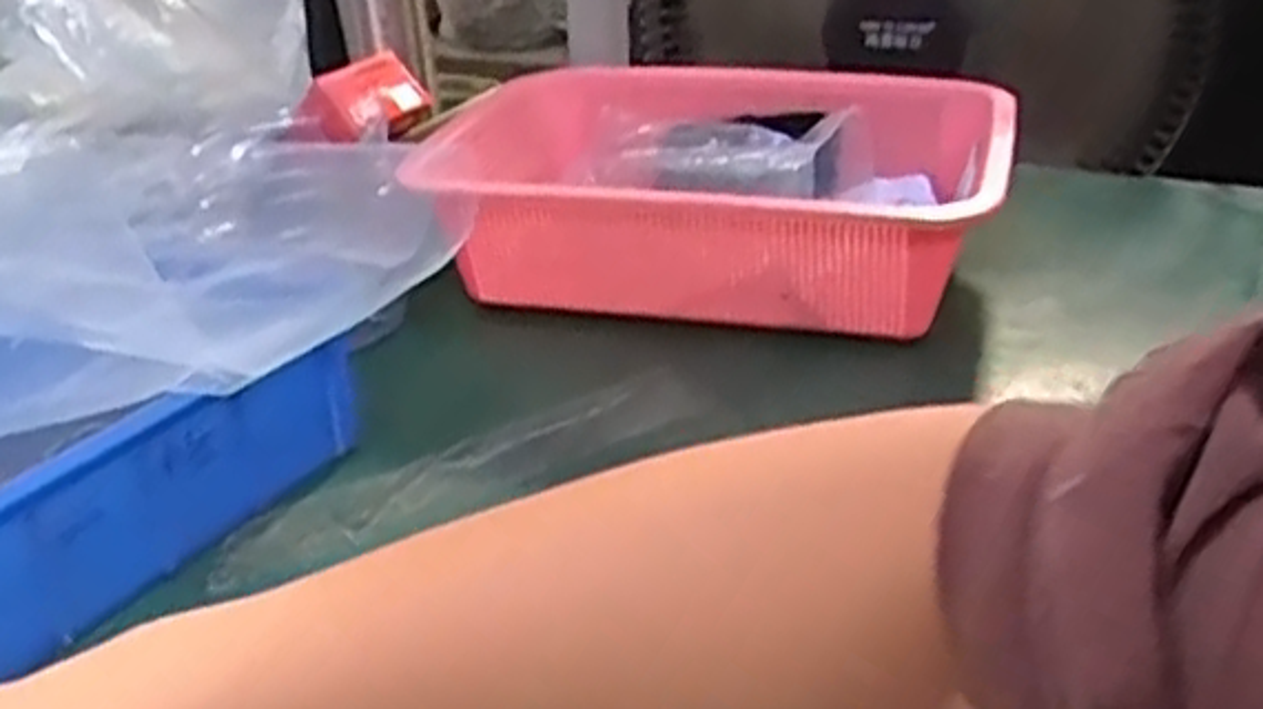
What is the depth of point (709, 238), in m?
0.671
